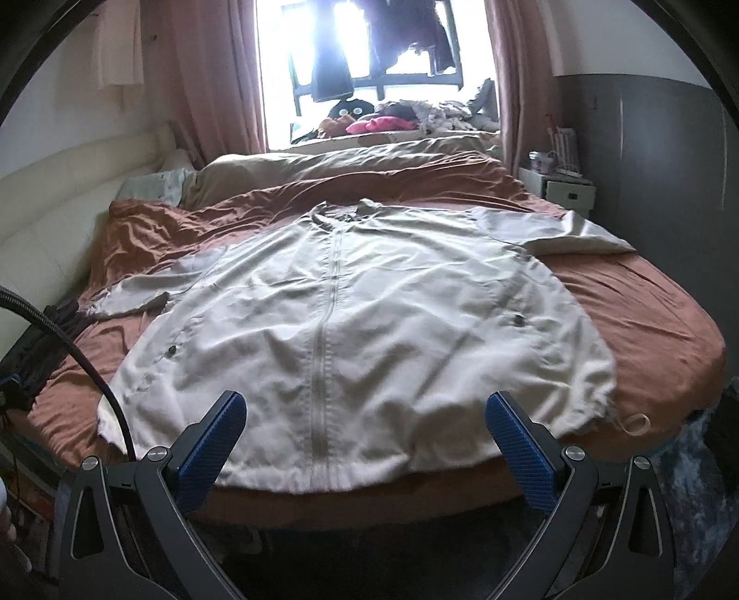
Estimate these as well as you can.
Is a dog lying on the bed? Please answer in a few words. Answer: No, there is no dog.
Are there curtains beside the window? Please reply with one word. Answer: Yes
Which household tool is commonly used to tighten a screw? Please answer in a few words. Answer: A screwdriver
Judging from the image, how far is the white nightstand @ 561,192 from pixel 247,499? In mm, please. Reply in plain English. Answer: Measured in 3D, the distance from the white nightstand @ 561,192 to pixel 247,499 is 1679 millimetres.
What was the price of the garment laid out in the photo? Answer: The photo cannot show that.
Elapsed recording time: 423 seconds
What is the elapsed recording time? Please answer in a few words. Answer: 423 seconds
